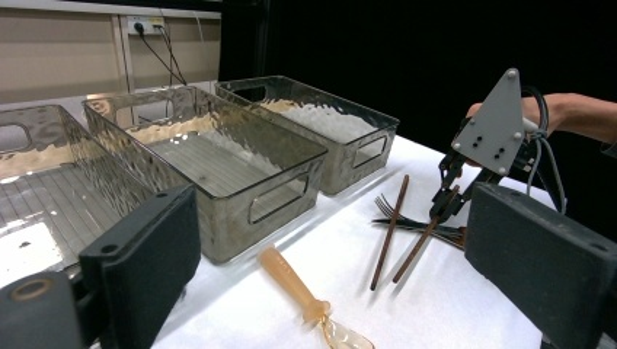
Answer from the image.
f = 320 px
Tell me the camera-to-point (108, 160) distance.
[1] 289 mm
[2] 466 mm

[1] 289 mm

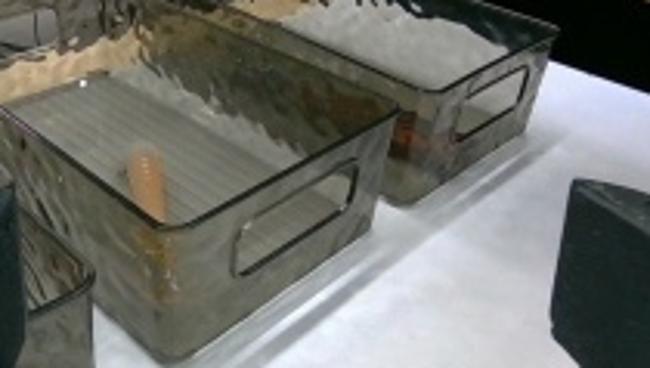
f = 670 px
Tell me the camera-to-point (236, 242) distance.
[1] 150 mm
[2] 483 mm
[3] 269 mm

[3] 269 mm

